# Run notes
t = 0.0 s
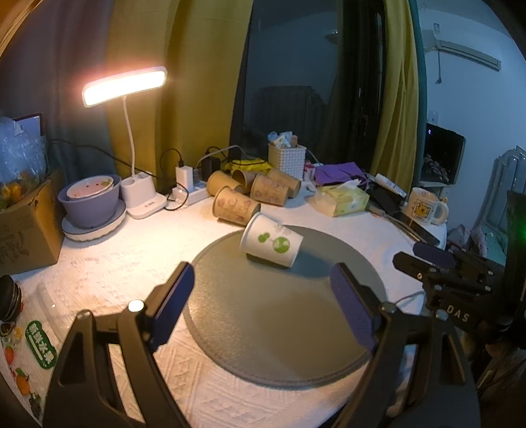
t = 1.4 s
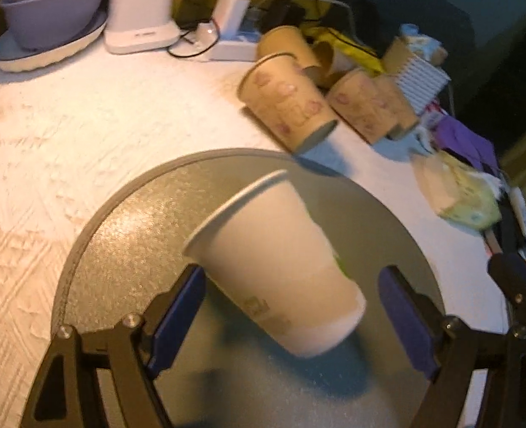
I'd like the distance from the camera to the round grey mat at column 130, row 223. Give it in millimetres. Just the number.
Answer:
153
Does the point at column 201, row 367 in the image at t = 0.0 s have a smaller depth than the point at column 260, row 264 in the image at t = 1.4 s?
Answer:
no
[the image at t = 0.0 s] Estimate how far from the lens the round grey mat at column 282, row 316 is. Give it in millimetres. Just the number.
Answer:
235
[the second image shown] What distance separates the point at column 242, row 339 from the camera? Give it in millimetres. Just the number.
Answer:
141
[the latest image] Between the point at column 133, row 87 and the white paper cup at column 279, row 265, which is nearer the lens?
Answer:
white paper cup at column 279, row 265
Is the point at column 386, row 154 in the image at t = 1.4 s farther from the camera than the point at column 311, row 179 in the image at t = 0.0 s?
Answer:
no
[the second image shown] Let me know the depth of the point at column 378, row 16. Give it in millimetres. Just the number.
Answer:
375
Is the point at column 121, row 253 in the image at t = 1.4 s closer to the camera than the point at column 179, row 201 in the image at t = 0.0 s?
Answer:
yes
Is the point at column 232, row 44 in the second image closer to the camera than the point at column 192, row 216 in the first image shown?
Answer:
yes
